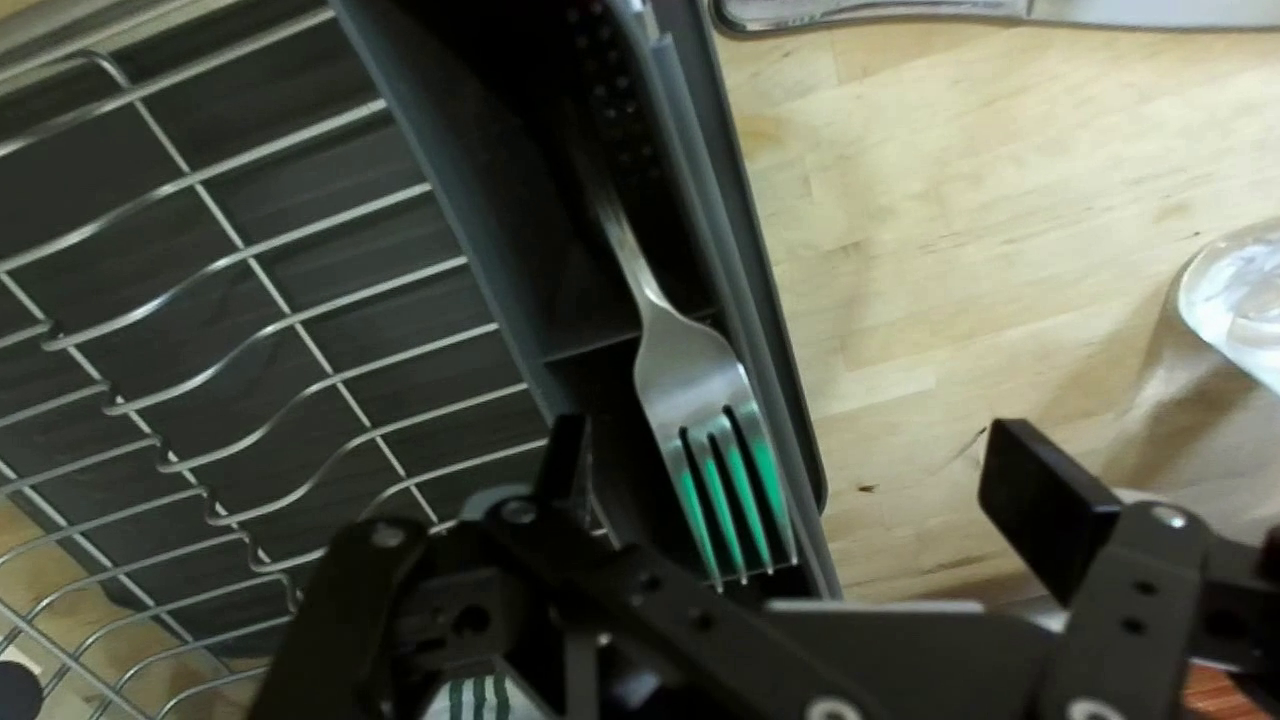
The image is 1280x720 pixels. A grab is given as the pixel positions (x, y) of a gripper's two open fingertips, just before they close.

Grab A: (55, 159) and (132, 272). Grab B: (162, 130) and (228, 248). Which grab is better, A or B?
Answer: A

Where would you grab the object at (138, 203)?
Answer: [[78, 181], [128, 249]]

